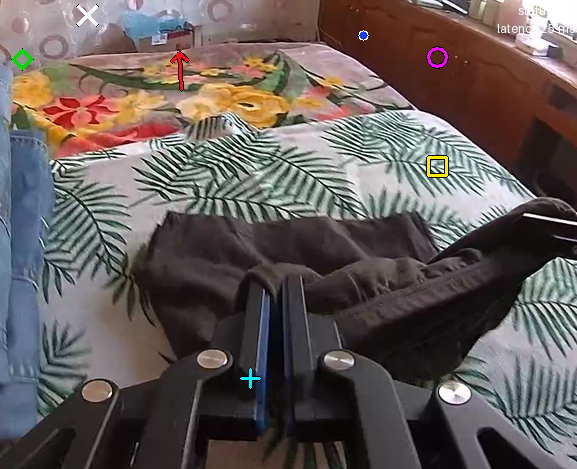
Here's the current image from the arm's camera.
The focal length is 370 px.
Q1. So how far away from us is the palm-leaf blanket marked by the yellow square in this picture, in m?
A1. Somewhere near 0.39 m.

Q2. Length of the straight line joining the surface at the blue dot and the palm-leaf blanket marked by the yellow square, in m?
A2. Around 1.62 m.

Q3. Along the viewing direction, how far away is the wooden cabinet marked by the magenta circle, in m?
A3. Roughly 1.37 m.

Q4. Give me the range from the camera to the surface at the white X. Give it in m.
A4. About 1.43 m.

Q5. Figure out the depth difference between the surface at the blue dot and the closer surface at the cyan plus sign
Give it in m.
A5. It's 1.62 m deeper.

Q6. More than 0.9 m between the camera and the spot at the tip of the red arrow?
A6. yes

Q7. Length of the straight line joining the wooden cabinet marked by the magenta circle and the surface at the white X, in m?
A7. Straight line: 1.68 m.

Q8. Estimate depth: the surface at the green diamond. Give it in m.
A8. About 1.40 m.

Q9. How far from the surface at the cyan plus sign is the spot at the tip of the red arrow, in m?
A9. About 1.35 m.

